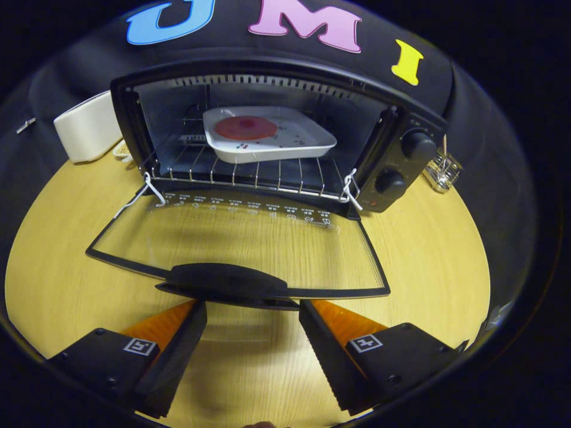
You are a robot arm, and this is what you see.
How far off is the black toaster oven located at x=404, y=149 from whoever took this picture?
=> Approximately 170 mm.
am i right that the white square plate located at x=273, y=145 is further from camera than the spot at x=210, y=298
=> Yes.
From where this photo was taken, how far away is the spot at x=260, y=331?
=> Approximately 146 mm.
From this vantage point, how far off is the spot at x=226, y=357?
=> Approximately 122 mm.
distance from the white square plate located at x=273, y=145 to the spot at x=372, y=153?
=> Approximately 110 mm.
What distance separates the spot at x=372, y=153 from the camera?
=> Approximately 186 mm.
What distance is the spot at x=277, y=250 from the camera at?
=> Approximately 202 mm.
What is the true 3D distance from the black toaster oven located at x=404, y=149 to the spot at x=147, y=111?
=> Approximately 272 mm.
